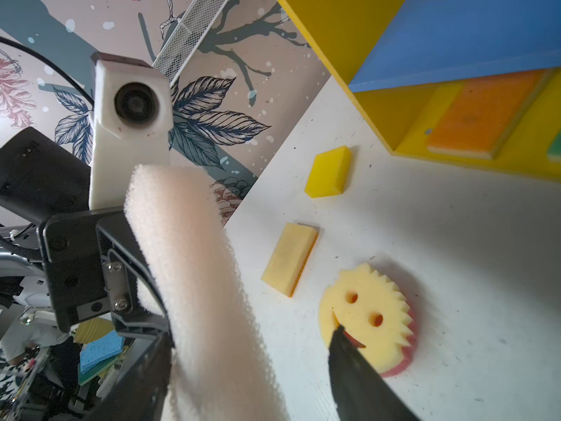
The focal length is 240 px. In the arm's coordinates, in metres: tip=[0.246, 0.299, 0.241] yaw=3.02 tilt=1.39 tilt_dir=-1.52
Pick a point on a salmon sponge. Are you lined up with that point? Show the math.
Salmon sponge: at (223, 386)
Where the gripper would land if lowered vertically: (249, 342)
Gap right in the picture ≈ 0.002 m
Gap up in the picture ≈ -0.017 m
Picture right, in the arm's axes = (cos(yaw), sin(yaw)) = (cos(3.02), sin(3.02)) = (-0.993, 0.121)
Picture up, in the arm's axes = (-sin(yaw), cos(yaw)) = (-0.121, -0.993)
Move = gap right · picture right + gap up · picture up = 0.002 · (-0.993, 0.121) + (-0.017) · (-0.121, -0.993) = (0.000, 0.017) m
New position = tip + move = (0.246, 0.299) + (0.000, 0.017) = (0.246, 0.316) m
Length of the move = √(0.000² + 0.017²) = 0.017 m
Lined up (within 0.02 m)? 0.017 < 0.02, so yes
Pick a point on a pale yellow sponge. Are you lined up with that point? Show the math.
Pale yellow sponge: at (363, 303)
Where the gripper would land if lowered vertically: (249, 342)
Gap right in the picture ≈ -0.012 m (measured parallel to the ground, though from here the point appears right of the landing spot)
Gap up in the picture ≈ 0.094 m
Picture right, in the arm's axes = (cos(yaw), sin(yaw)) = (cos(3.02), sin(3.02)) = (-0.993, 0.121)
Picture up, in the arm's axes = (-sin(yaw), cos(yaw)) = (-0.121, -0.993)
Move = gap right · picture right + gap up · picture up = -0.012 · (-0.993, 0.121) + 0.094 · (-0.121, -0.993) = (0.001, -0.095) m
New position = tip + move = (0.246, 0.299) + (0.001, -0.095) = (0.247, 0.204) m
Length of the move = √(0.001² + (-0.095)²) = 0.095 m
Lined up (within 0.02 m)? 0.095 ≥ 0.02, so no
